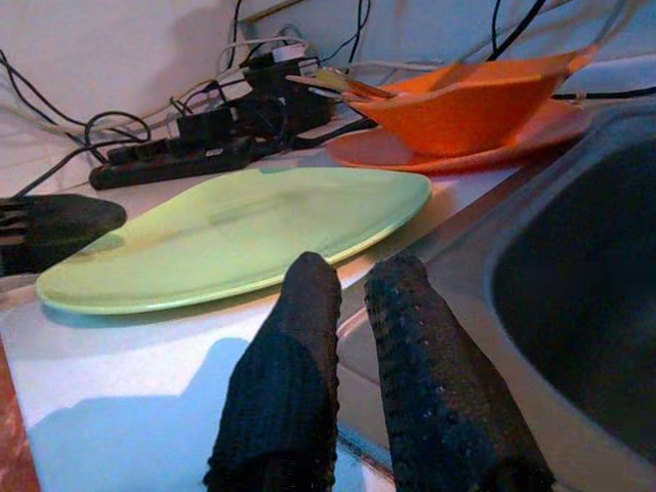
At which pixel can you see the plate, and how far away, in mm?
(236,230), 282 mm

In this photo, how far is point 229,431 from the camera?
2.38 inches

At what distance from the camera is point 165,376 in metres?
0.157

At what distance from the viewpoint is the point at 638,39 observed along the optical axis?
1.308ft

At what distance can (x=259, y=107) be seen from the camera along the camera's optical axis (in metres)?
0.585

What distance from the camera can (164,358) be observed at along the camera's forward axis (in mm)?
168

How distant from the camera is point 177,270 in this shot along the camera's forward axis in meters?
0.235

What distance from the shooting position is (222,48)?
806mm

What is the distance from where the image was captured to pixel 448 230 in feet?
0.710

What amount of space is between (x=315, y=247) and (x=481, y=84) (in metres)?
0.158

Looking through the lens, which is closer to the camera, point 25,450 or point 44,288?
point 25,450

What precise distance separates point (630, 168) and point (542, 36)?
231 millimetres

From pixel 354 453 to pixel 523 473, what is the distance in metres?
0.063

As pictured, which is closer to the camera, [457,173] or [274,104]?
[457,173]

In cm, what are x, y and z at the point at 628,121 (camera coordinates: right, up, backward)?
(25.2, 9.7, -34.0)

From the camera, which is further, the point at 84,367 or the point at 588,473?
the point at 84,367

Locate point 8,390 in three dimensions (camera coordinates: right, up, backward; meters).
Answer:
(-0.138, -0.066, -0.177)

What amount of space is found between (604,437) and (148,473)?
122mm
